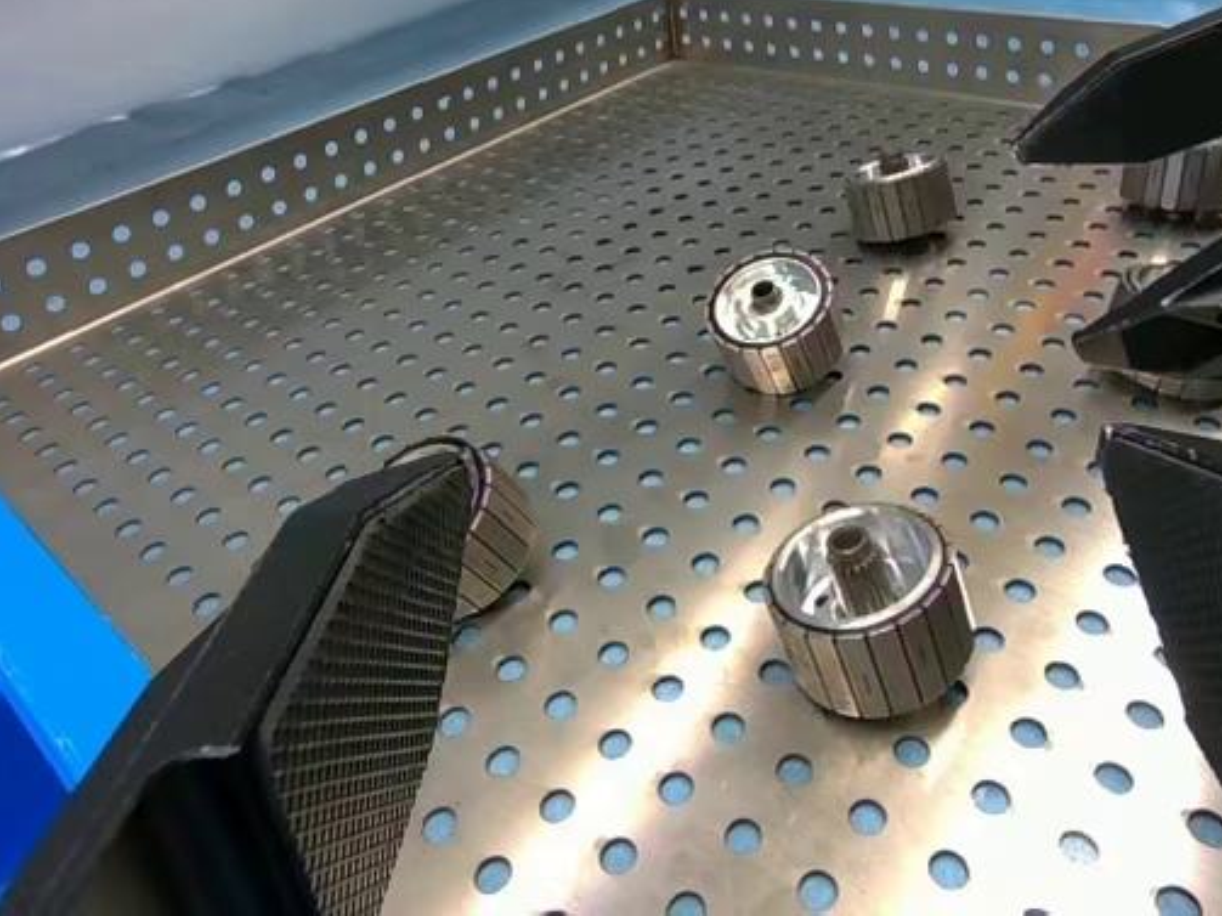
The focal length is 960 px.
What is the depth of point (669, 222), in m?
0.36
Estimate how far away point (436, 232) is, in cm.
37.1
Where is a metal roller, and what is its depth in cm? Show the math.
Location: (870, 611)
Edge pixels: (843, 508), (897, 712)
Span in pixels = √((897 - 843)² + (712 - 508)²) = 211 px
Physical span ≈ 3.9 cm
Depth = focal length × physical span / span in pixels = 960 × 3.9 / 211 = 17.7 cm
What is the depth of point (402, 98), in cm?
42.9
